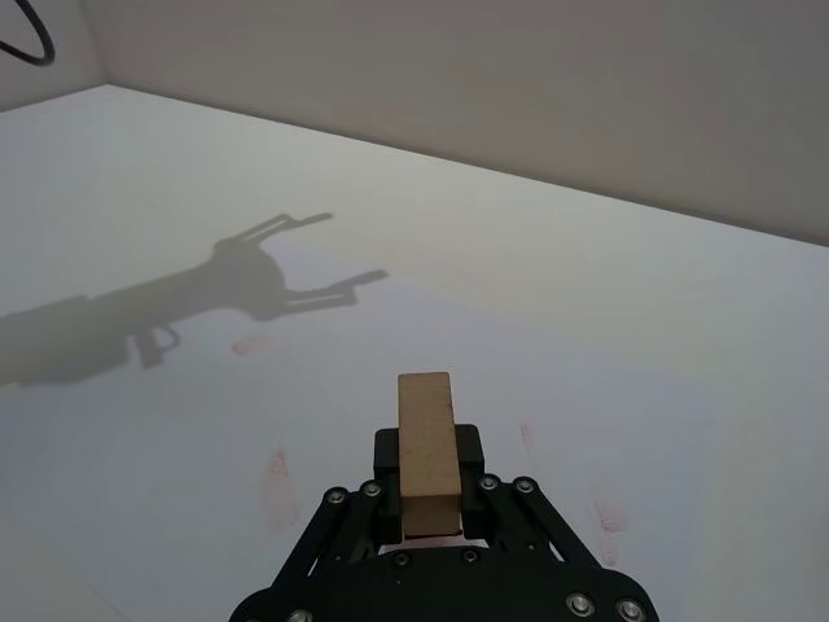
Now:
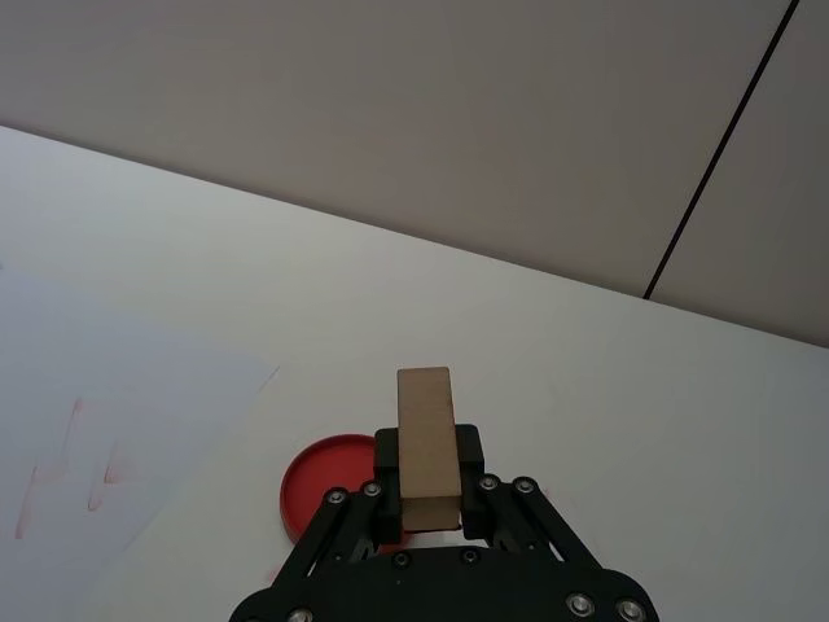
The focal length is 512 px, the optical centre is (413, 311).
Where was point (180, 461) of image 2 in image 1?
[654, 515]
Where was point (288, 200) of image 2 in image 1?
[618, 197]
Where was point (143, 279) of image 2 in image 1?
[508, 287]
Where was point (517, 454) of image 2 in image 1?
out of view
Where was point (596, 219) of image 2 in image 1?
out of view
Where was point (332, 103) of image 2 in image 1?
[712, 80]
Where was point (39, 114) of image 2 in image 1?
[351, 119]
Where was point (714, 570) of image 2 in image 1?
out of view
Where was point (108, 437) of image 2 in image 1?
[558, 474]
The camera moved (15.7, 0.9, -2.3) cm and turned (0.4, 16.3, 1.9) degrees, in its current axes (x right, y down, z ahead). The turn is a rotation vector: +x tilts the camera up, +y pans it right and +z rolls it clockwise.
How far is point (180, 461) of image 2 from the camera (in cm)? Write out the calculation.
Match in image 1: (654, 515)
Lens distortion: small
Corrected for the turn = (654, 515) rotated by (-0.4, -16.3, -1.9) degrees = (500, 496)
Shift in x = 500 - 180 = 320 px
Pixels from centre = 500 - 413 = 87 px
Depth = (focal length * move right - pixels from centre * move ahead) / shift = (512 * 15.7 - 87 * (-2.3)) / 320 = (8038.4 - (-200.1)) / 320 = 8238.5 / 320 = 25.7 cm
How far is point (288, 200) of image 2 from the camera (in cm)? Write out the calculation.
Match in image 1: (618, 197)
Lens distortion: small
Corrected for the turn = (618, 197) rotated by (-0.4, -16.3, -1.9) degrees = (459, 204)
Shift in x = 459 - 288 = 171 px
Pixels from centre = 459 - 413 = 46 px
Depth = (focal length * move right - pixels from centre * move ahead) / shift = (512 * 15.7 - 46 * (-2.3)) / 171 = (8038.4 - (-105.8)) / 171 = 8144.2 / 171 = 47.6 cm
